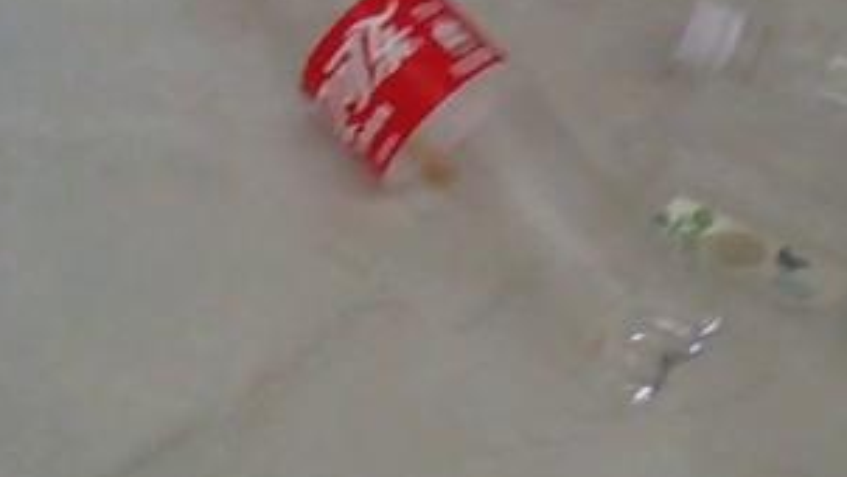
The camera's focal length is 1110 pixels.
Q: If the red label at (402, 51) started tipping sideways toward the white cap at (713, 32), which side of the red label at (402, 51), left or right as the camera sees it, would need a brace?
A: right
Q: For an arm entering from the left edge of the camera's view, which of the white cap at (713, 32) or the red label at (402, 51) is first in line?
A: the red label
